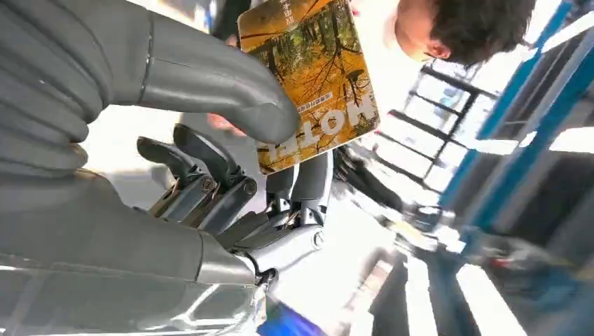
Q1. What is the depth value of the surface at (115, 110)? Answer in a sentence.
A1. Seen from the camera, the surface at (115, 110) lies at a depth of 46.5 cm.

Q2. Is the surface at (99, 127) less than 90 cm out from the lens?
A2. yes

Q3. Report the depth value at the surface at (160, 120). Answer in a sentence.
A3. The camera sees the surface at (160, 120) at a depth of 56.4 cm.

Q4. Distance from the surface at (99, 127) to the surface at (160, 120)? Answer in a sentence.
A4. The surface at (160, 120) and the surface at (99, 127) sit about 12.4 cm from each other.

